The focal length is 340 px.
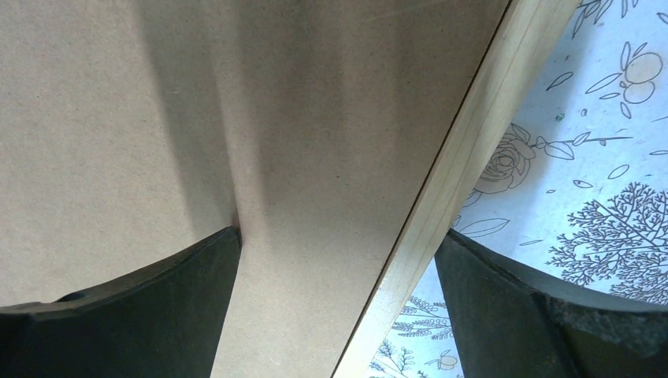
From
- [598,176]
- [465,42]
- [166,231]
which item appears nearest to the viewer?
[465,42]

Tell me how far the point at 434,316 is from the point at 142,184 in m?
0.154

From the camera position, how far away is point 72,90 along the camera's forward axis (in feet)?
0.419

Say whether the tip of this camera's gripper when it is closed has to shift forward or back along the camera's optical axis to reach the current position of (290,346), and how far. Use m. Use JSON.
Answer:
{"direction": "forward", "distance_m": 0.035}

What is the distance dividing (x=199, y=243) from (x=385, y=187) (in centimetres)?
7.1

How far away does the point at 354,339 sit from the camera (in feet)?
0.576

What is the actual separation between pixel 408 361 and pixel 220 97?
0.177 metres

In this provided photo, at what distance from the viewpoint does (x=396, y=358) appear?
20.1cm

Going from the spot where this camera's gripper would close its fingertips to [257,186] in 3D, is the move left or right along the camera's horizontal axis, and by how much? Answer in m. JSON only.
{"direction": "left", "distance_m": 0.032}

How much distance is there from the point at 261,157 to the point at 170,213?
5.3cm

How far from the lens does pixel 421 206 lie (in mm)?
133

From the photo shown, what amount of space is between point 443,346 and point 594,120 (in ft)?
0.445

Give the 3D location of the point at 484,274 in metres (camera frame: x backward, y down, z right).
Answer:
(-0.097, 0.023, 0.042)

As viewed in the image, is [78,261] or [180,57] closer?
[180,57]

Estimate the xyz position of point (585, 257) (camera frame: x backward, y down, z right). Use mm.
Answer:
(-147, 28, 108)

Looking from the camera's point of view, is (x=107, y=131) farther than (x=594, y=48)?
Yes

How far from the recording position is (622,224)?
5.36 inches

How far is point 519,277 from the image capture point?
0.087 m

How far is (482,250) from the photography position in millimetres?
110

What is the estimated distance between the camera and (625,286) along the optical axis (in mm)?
152

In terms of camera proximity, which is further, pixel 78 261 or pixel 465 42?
pixel 78 261

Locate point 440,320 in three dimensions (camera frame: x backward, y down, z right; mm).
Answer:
(-179, 68, 55)

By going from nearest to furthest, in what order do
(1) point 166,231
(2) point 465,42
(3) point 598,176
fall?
1. (2) point 465,42
2. (3) point 598,176
3. (1) point 166,231

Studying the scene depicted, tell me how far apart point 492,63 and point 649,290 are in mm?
132

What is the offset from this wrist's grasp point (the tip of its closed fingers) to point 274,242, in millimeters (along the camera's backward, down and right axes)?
(-2, 4, -27)

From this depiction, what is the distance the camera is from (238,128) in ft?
0.418

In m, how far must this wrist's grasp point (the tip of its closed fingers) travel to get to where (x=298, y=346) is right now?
0.076
